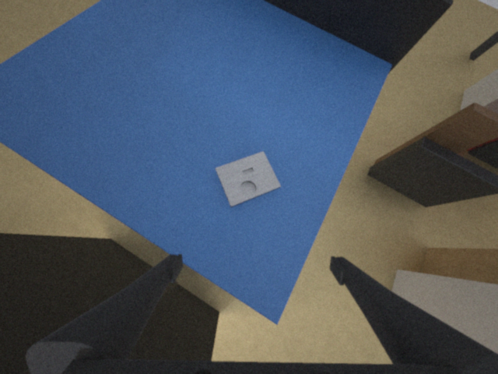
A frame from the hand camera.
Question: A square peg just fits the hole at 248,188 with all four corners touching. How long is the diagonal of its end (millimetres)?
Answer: 34

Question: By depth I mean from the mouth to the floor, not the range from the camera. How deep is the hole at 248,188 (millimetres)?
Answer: 11

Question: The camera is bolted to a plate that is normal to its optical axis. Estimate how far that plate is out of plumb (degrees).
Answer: 71

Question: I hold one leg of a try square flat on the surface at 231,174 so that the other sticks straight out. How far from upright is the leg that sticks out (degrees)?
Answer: 0

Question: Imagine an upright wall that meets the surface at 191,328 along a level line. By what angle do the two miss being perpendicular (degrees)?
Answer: 90

